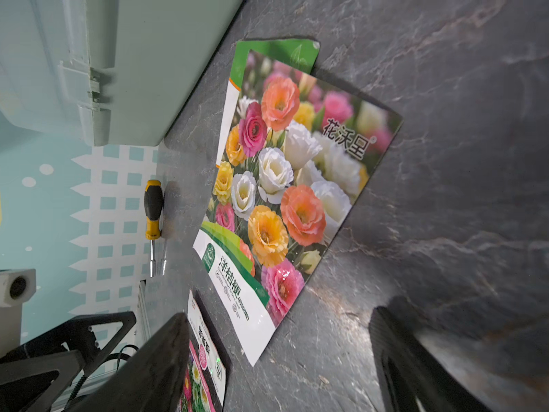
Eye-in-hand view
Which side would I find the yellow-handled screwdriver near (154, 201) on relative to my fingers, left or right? Left
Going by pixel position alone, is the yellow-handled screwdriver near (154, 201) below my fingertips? No
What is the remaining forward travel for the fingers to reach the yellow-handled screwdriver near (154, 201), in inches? 12.6 in
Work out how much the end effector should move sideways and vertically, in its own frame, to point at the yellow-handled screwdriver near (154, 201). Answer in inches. 9.2 in left and 4.2 in down
